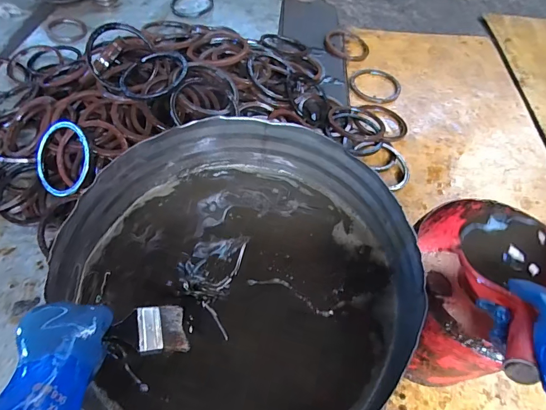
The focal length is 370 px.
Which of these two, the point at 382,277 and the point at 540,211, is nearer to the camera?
the point at 382,277

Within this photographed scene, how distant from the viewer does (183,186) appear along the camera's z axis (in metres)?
0.790

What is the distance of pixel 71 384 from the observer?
0.402m

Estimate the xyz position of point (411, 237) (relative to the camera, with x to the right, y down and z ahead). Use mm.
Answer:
(225, 54, 617)

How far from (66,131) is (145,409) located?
31.56 inches

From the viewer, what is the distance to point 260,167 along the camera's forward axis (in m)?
0.834

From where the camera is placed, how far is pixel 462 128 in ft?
4.389

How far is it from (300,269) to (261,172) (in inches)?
10.02

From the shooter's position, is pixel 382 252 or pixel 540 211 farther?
pixel 540 211

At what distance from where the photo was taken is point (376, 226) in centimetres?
71.9

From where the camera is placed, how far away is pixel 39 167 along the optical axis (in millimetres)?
1027

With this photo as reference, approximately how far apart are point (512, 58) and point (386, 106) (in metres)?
0.643

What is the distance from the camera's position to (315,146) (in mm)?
734

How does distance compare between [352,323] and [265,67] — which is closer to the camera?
[352,323]

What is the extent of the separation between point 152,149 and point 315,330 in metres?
0.447

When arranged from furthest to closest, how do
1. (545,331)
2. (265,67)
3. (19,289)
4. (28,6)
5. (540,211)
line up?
(28,6) > (265,67) > (540,211) > (19,289) > (545,331)

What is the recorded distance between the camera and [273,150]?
2.640ft

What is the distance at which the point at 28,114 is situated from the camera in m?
1.173

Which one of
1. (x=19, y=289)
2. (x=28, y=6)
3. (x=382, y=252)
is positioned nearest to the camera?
(x=382, y=252)

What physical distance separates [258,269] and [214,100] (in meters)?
0.618

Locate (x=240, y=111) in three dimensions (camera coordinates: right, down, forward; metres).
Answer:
(-0.094, -0.265, 1.067)

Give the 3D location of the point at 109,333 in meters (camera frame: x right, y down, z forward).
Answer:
(-0.221, 0.174, 0.491)

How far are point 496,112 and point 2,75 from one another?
1.868 m
